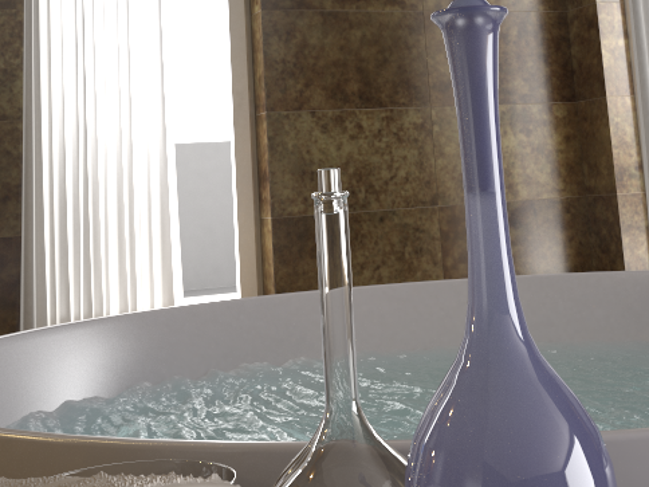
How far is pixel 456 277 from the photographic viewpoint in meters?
4.29

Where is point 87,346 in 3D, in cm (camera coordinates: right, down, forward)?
(-44, 18, 228)

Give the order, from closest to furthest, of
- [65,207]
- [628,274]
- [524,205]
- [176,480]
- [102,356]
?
[176,480]
[102,356]
[628,274]
[65,207]
[524,205]

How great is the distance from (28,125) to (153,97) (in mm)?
418

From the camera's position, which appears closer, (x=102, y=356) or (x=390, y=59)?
(x=102, y=356)

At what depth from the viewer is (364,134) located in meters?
4.16

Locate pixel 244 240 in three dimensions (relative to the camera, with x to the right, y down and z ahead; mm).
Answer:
(-274, -16, 4108)

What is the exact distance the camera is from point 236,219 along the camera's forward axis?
4.10 m

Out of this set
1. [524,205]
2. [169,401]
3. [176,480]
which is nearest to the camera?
[176,480]

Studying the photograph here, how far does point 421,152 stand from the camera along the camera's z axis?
4239mm

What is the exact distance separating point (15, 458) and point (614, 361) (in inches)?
53.5

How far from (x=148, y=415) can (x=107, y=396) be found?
0.27 metres

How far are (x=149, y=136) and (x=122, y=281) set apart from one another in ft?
1.51

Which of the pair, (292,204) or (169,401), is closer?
(169,401)

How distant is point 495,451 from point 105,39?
10.7 feet

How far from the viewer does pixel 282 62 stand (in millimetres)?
4040

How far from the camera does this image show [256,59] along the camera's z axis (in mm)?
4080

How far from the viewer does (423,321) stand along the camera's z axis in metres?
2.65

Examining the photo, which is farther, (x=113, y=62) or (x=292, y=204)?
(x=292, y=204)

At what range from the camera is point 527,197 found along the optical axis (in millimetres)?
4401

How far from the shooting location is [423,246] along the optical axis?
13.9 ft

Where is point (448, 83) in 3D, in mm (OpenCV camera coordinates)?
(459, -580, 4277)

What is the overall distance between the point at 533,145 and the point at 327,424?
364cm
